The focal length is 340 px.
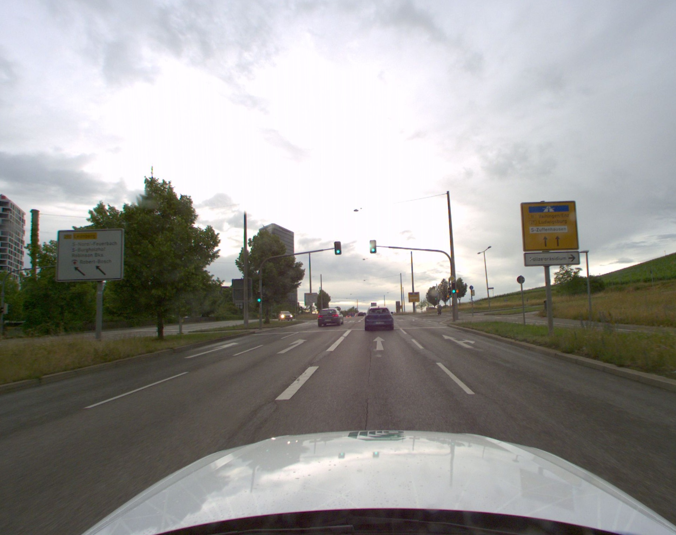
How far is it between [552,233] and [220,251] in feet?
52.2

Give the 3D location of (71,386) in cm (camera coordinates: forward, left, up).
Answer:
(827, 608, -272)

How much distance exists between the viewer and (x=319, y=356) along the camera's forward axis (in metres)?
10.1

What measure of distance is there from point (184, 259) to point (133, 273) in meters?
2.36

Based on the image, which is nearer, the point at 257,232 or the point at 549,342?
the point at 549,342

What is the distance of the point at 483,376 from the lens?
658cm

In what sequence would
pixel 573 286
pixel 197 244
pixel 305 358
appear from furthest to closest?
pixel 573 286 > pixel 197 244 > pixel 305 358

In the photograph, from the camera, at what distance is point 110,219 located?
17.5 meters

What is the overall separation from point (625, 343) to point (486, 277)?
131 ft

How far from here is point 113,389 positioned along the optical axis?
24.7ft

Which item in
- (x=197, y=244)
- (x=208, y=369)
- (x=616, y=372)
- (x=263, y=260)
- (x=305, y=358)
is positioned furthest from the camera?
(x=263, y=260)

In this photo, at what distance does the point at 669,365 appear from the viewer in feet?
18.4

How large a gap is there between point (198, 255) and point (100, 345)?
26.8ft

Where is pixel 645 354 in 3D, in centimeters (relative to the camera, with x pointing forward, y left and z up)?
(616, -623, -171)

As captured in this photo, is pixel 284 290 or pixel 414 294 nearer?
pixel 284 290

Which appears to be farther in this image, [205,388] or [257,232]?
[257,232]

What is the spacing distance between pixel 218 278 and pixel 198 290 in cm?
234

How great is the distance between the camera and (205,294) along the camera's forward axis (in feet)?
66.6

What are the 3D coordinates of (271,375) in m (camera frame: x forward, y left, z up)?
(7.73, 1.49, -2.43)

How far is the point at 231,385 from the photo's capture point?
22.6 ft

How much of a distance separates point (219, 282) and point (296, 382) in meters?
15.3

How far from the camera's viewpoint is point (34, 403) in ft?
21.9

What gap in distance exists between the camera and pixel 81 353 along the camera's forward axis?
435 inches
